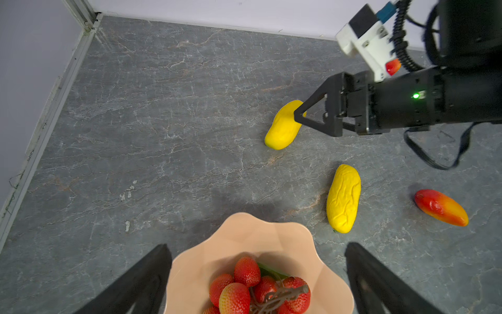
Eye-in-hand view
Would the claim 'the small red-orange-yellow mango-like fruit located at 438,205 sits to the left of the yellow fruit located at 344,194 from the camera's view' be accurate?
No
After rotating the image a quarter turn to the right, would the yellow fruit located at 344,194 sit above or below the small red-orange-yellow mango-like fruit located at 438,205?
Above
